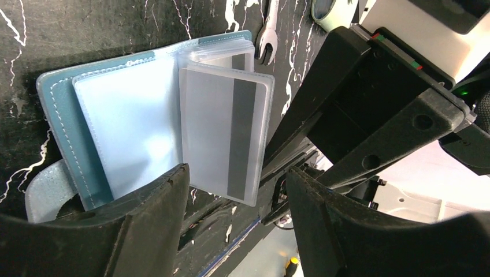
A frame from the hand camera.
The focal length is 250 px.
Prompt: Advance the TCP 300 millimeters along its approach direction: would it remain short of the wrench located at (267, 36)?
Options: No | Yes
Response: No

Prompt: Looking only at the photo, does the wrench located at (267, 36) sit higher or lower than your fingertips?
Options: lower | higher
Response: higher

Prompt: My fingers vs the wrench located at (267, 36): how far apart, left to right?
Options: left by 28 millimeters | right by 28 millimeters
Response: right by 28 millimeters

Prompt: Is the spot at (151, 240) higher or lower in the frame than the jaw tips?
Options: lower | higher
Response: lower

